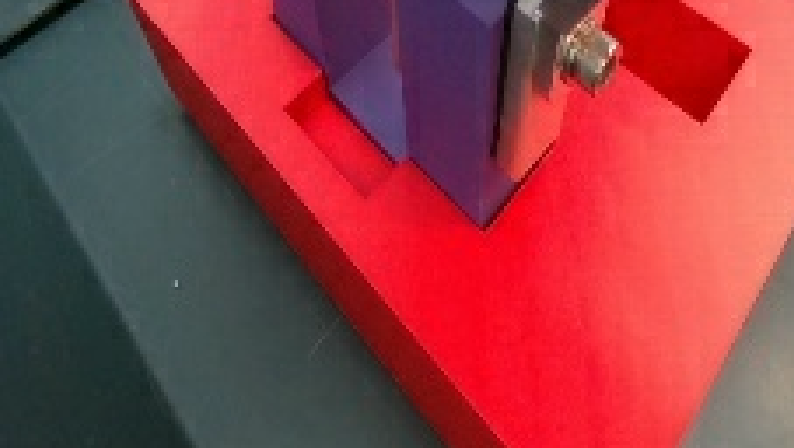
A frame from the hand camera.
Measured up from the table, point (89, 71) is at 0.0 centimeters.
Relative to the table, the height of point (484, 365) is 5.2 centimeters.
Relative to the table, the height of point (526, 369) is 5.2 centimeters.
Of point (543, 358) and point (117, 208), point (543, 358) is higher.
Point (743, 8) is 5.4 centimeters above the table.
